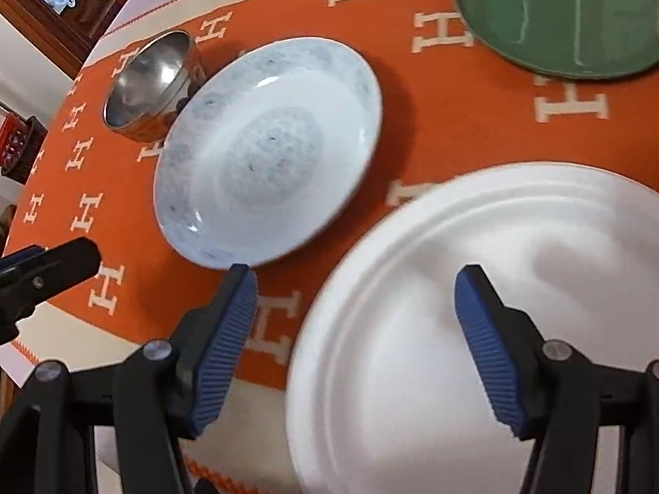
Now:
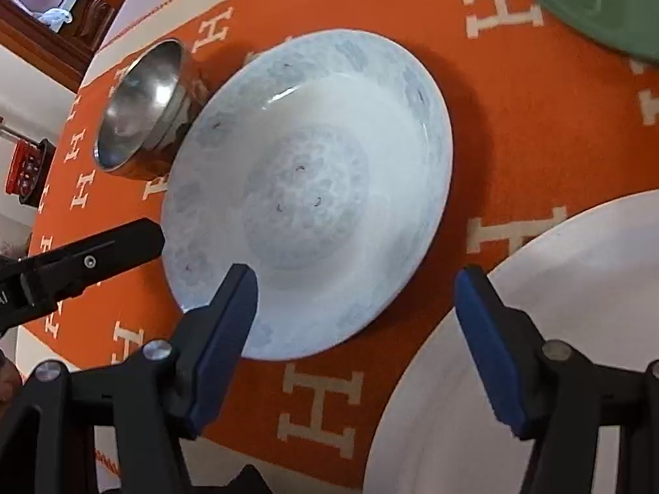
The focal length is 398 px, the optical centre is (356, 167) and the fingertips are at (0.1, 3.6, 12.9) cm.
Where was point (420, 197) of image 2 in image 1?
[354, 160]
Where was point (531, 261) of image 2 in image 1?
[426, 205]
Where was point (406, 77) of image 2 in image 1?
[357, 75]
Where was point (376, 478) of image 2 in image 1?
[298, 372]
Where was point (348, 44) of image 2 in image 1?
[319, 49]
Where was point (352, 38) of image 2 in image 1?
[324, 44]
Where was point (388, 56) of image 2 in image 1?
[348, 60]
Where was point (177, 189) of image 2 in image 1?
[171, 148]
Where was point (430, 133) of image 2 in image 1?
[368, 117]
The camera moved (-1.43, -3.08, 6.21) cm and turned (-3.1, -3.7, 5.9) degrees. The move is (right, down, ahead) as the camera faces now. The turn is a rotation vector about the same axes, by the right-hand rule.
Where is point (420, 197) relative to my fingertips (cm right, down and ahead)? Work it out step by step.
Match in image 1: (354, 160)
Lens distortion: small
Corrected for the turn = (354, 160) rotated by (3.1, 3.7, -5.9) degrees = (378, 137)
Parallax in y = 137 − 197 = -60 px
Pixels from centre = 137 − 167 = -30 px
Depth = (focal length × move down − pixels from centre × move ahead) ÷ parallax = (398 × (-3.08) − (-30) × 6.21) ÷ (-60) = (-1225.84 − (-186.3)) ÷ (-60) = -1039.54 ÷ (-60) = 17.3 cm
Right of the camera = (x − centre x) × depth ÷ focal length = (420 − 356) × 17.3 ÷ 398 = 2.8 cm
Down from the camera = (y − centre y) × depth ÷ focal length = (197 − 167) × 17.3 ÷ 398 = 1.3 cm
From the fingertips = (right, down, depth) − fingertips = (2.8, 1.3, 17.3) − (0.1, 3.6, 12.9) = (2.7, -2.3, 4.4) cm
Would closing now pinch that exact spot? no
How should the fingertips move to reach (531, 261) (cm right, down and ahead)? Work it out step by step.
Match in image 1: (426, 205)
Lens distortion: too large to triangulate
Depth ≈ 13.3 cm
Right of the camera ≈ 6.5 cm
Down from the camera ≈ 3.5 cm
From the fingertips = (right, down, depth) − fingertips = (6.5, 3.5, 13.3) − (0.1, 3.6, 12.9) = (6.4, -0.1, 0.4) cm
Would closing now pinch that exact spot? no
